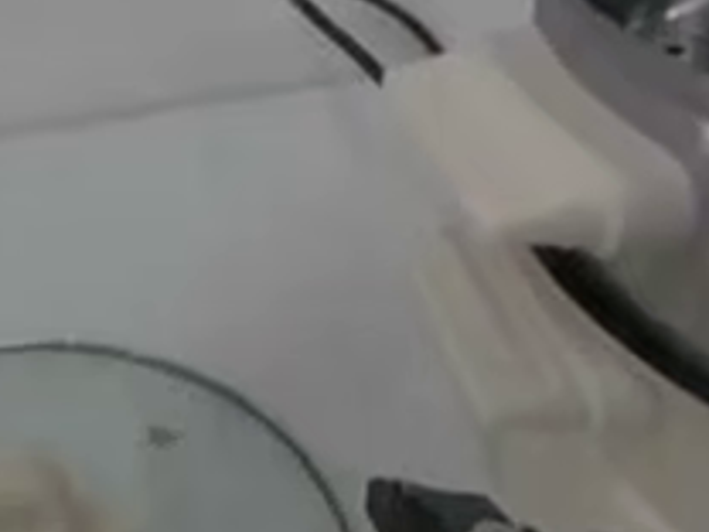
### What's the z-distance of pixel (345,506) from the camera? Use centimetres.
42.9 centimetres

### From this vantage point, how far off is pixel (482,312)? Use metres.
0.322 metres

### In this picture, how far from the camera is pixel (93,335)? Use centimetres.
50.0 centimetres

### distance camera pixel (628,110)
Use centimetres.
26.5 centimetres

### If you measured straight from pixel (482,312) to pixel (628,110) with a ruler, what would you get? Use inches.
3.1 inches

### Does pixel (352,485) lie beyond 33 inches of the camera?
No

